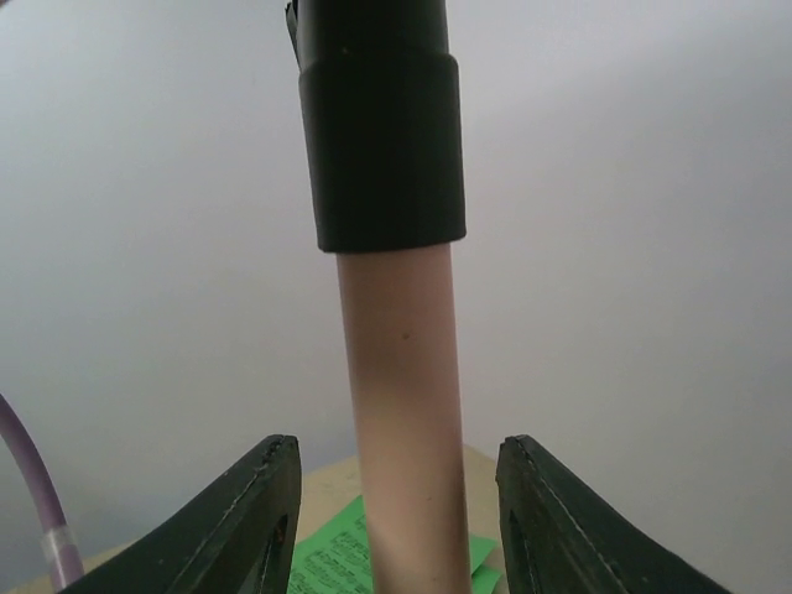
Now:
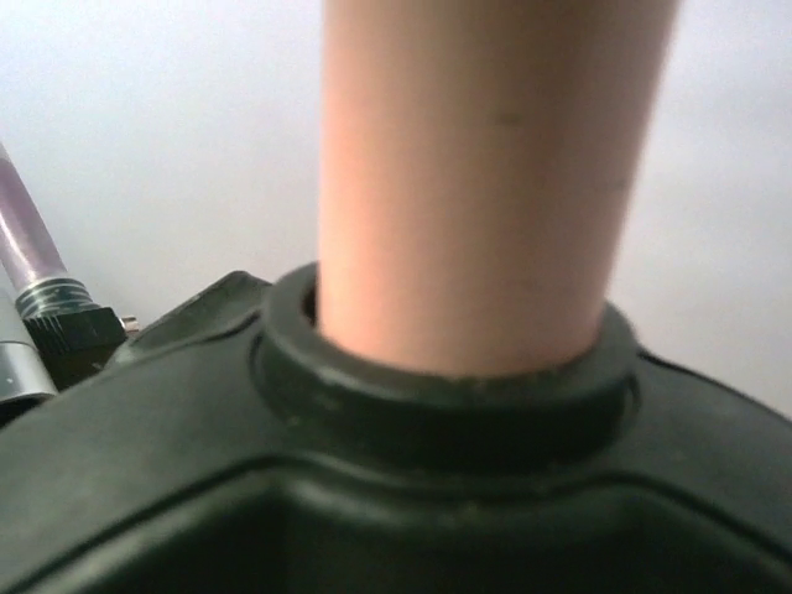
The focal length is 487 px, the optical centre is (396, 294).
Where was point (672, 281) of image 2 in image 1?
[622, 435]
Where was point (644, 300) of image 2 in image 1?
[599, 453]
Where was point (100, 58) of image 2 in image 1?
[51, 261]
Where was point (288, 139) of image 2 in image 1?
[239, 311]
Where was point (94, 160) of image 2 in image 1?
[40, 353]
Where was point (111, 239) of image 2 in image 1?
[54, 429]
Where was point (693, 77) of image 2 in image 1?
[601, 242]
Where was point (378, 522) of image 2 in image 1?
out of view
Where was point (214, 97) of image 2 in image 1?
[163, 281]
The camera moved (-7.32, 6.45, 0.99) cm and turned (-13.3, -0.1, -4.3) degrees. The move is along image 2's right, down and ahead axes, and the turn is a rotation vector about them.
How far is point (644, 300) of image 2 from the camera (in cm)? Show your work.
Match in image 1: (599, 453)
Lens distortion: small
With the camera's turn undone = (599, 453) rotated by (13.3, 0.1, 4.3) degrees = (582, 349)
Shift in x = 582 − 644 = -62 px
Pixels from centre = 582 − 396 = 186 px
Depth = (focal length × move right − pixels from centre × move ahead) / shift = (487 × (-7.32) − 186 × 0.99) / (-62) = (-3564.84 − 184.14) / (-62) = -3748.98 / (-62) = 60.5 cm
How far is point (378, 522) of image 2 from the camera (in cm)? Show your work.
Match in image 1: out of view, so can't triangulate
Estimated depth ≈ 5.2 cm
